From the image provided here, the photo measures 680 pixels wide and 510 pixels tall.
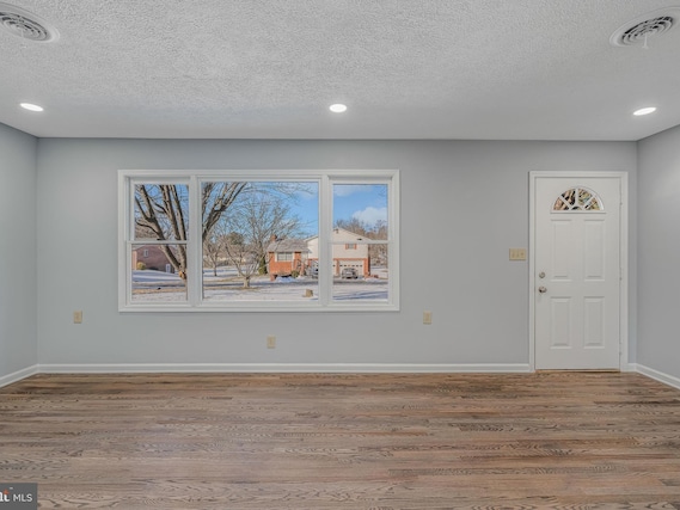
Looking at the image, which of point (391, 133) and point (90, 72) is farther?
point (391, 133)

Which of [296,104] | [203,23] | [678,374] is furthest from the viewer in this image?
[678,374]

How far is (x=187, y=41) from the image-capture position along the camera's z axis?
191cm

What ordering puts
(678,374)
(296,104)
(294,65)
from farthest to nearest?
(678,374) → (296,104) → (294,65)

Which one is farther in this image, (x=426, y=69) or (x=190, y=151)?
(x=190, y=151)

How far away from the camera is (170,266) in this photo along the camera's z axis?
12.2 feet

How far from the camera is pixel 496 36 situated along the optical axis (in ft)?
6.16

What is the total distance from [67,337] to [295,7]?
3.79 metres

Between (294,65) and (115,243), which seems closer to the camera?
(294,65)

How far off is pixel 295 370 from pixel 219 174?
7.16 feet

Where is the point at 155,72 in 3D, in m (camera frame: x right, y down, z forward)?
(-1.19, -1.18, 2.23)

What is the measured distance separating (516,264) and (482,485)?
235cm

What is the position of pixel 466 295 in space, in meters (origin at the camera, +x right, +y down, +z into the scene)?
(1.32, 0.42, 3.62)

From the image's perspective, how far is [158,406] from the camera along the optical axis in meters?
2.79

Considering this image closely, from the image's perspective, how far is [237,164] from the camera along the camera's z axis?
3.59 metres

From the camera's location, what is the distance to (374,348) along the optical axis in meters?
3.61

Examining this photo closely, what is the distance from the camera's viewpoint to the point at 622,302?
3656mm

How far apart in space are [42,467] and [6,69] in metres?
2.45

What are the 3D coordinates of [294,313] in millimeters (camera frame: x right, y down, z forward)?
(-477, 614, 3617)

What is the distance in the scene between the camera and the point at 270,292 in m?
3.72

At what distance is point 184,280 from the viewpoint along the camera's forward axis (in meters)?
3.70

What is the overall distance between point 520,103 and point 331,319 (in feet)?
8.38

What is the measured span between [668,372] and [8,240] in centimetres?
636
